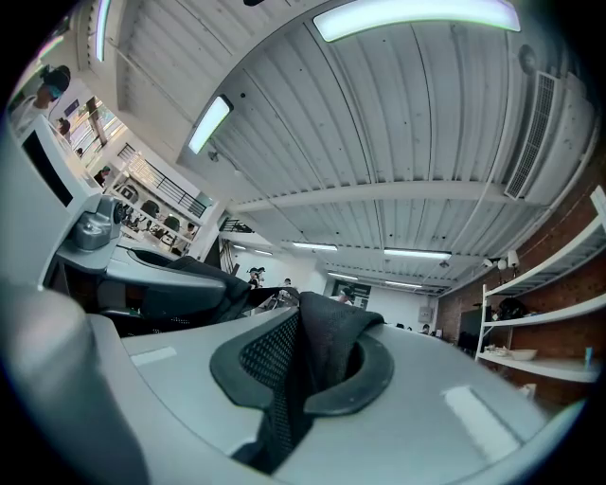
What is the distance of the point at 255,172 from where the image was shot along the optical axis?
2.32 meters

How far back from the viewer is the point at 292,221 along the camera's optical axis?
3.54 metres

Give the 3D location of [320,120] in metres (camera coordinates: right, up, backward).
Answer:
(0.160, 1.245, -1.240)

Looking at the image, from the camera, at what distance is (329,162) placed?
1.70 metres

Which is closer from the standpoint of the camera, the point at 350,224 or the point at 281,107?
the point at 281,107

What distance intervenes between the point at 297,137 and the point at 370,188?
1.12m

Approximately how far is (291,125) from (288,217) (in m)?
2.21

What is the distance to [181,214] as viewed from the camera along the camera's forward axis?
2.46m

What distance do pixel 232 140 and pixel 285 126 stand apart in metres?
0.95

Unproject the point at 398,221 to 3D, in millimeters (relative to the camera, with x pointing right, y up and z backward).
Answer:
(1617, 318, -2222)

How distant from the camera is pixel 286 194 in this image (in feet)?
8.65

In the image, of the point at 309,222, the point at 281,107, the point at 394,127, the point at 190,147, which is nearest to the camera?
the point at 394,127

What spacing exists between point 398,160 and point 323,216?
1769 mm

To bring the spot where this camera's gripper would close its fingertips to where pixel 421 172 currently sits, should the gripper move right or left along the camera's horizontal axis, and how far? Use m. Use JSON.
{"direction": "right", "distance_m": 1.371}

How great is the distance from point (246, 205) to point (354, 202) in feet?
8.40

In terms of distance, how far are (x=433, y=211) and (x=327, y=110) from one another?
6.555 feet

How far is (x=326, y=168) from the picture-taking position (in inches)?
71.30

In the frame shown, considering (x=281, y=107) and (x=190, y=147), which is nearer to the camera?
(x=281, y=107)

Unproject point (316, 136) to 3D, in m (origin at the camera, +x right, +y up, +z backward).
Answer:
(0.131, 1.176, -1.429)

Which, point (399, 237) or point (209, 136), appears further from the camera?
point (399, 237)

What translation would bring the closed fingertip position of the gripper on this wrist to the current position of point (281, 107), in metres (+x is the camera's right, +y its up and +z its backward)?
(-0.245, 1.462, -1.085)

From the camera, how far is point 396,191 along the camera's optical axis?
60.22 inches

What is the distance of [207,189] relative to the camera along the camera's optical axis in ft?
9.88

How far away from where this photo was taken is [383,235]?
2.75 m

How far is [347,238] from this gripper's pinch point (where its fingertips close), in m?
3.48

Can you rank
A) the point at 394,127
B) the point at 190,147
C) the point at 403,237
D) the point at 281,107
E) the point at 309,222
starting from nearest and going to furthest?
1. the point at 394,127
2. the point at 281,107
3. the point at 190,147
4. the point at 403,237
5. the point at 309,222
